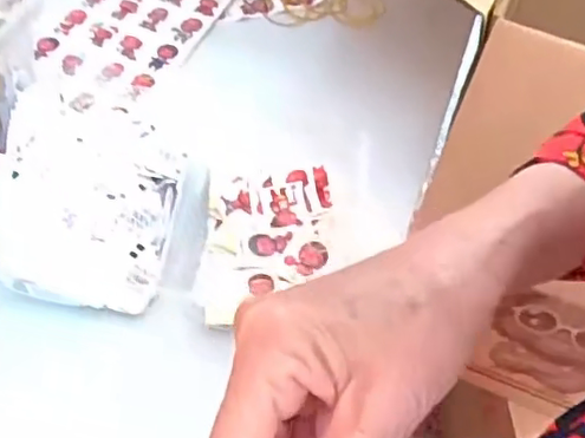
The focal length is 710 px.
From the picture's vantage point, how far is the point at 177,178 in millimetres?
492

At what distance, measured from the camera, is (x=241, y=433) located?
0.707ft

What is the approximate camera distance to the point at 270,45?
2.081 ft

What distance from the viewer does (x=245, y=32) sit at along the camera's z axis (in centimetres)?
62.3

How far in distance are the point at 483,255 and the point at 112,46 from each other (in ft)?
1.424

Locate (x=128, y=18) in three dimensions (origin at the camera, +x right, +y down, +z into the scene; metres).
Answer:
(-0.141, -0.172, 0.604)

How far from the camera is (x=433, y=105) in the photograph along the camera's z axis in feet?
2.239

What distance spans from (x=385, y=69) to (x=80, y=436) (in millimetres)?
424

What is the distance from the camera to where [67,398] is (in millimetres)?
431

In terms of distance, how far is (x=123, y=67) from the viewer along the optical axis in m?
0.571

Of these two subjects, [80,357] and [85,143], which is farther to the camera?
[85,143]

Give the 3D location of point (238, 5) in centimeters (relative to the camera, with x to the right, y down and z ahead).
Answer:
(-4.9, -19.3, 63.9)

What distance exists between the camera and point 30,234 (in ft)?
1.421

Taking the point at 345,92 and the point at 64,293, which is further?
the point at 345,92

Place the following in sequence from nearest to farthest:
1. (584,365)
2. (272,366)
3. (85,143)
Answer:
1. (272,366)
2. (85,143)
3. (584,365)

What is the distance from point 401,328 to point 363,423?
3.2 centimetres

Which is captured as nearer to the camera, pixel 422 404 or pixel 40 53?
pixel 422 404

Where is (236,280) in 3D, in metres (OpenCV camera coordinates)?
(-0.036, 0.040, 0.455)

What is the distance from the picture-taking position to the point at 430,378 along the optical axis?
0.223m

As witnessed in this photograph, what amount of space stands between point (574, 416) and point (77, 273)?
29.8 cm

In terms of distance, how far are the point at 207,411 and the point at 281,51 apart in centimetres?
33.7

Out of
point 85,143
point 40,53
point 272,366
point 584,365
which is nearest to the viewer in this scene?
point 272,366

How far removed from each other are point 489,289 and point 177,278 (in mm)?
259
